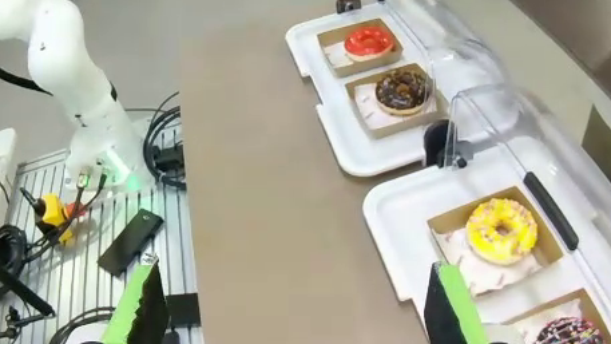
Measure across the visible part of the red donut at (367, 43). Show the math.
Real size ≈ 9.4 cm
Opposite edges: (345, 50), (390, 35)
Apparent size = √((390 − 345)² + (50 − 35)²) = 47 px
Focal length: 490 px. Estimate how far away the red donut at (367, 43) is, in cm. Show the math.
Depth = focal length × real size ÷ apparent size = 490 × 9.4 ÷ 47 = 98.0 cm
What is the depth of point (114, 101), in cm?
98.1
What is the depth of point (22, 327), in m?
0.763
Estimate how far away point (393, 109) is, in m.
0.787
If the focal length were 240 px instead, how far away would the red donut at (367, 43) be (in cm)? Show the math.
Depth = focal length × real size ÷ apparent size = 240 × 9.4 ÷ 47 = 48.0 cm
